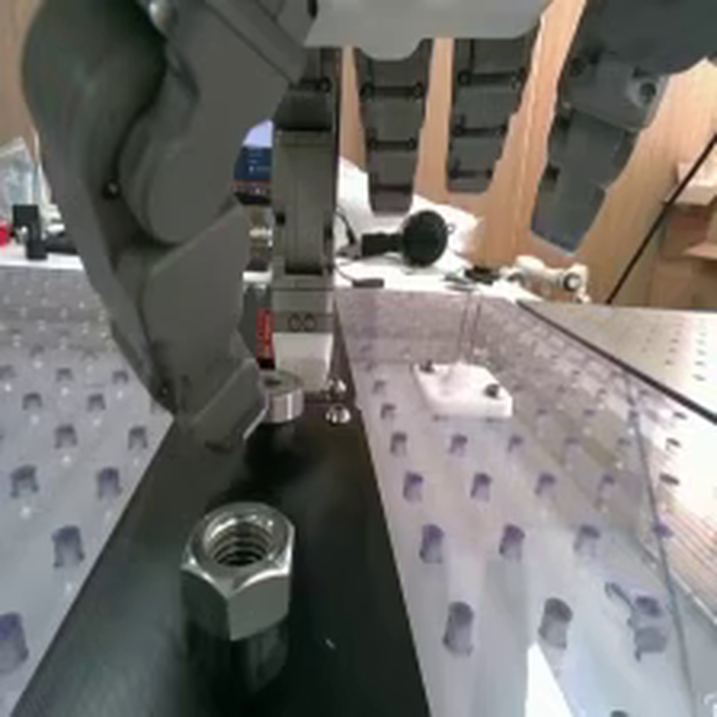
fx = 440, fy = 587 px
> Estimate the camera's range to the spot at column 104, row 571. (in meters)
0.093 m.
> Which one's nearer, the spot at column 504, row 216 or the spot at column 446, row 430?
The spot at column 446, row 430.
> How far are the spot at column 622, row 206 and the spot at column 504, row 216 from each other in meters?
0.802 m.
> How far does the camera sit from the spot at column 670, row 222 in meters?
2.667 m.
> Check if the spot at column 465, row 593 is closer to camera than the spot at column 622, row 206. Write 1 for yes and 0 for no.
1
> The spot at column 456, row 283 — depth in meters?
0.854 m.
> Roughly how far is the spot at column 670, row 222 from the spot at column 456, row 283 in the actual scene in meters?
2.542 m.
